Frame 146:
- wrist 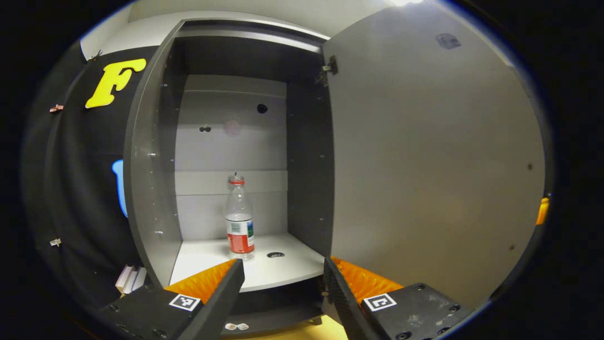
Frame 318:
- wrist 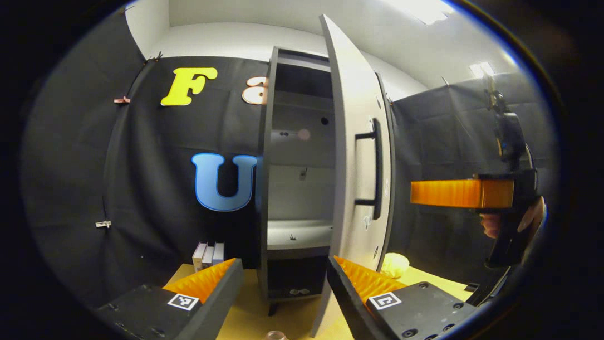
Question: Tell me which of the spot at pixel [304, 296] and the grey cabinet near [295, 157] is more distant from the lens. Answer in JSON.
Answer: {"answer": "grey cabinet near [295, 157]"}

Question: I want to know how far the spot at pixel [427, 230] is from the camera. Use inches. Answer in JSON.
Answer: {"answer_in": 38.9}

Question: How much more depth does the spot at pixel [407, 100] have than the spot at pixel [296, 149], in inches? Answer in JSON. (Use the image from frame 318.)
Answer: {"answer_in": 22.2}

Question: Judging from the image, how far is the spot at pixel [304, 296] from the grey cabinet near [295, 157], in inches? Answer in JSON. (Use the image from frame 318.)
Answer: {"answer_in": 22.9}

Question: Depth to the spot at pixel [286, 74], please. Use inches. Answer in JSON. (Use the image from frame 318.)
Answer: {"answer_in": 21.6}

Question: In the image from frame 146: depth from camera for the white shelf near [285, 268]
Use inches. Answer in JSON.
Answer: {"answer_in": 13.4}

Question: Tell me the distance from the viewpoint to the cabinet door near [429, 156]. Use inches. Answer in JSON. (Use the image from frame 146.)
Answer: {"answer_in": 7.0}

